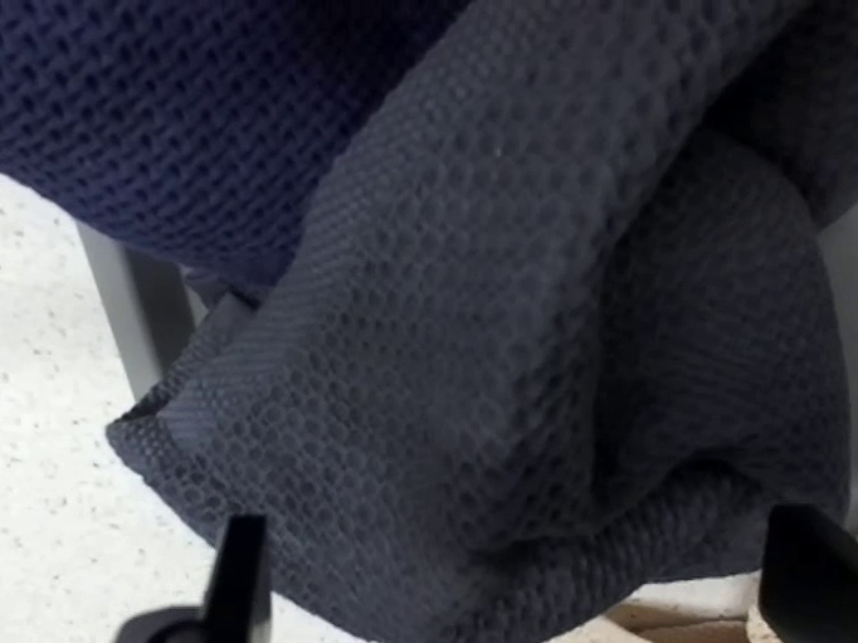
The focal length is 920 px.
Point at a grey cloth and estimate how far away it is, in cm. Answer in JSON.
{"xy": [517, 404], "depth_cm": 16.2}
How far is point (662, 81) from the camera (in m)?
0.149
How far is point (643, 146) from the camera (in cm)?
15.0
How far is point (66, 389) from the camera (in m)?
0.307
